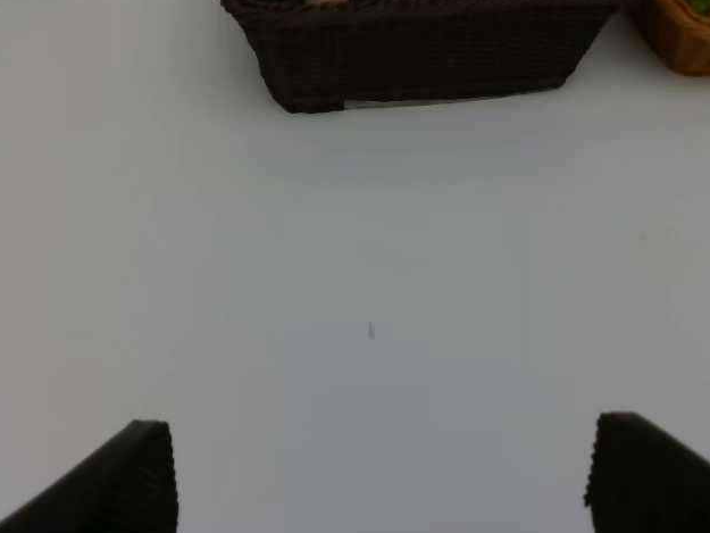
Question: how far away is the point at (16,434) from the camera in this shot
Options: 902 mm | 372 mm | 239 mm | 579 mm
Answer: 372 mm

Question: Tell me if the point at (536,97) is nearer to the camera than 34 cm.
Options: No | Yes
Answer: No

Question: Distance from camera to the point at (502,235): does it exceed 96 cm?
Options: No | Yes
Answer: No

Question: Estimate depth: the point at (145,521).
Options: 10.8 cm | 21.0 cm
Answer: 10.8 cm

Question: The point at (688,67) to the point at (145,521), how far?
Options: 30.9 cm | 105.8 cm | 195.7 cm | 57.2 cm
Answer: 57.2 cm

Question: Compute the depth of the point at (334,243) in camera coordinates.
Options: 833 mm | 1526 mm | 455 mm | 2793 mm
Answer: 455 mm

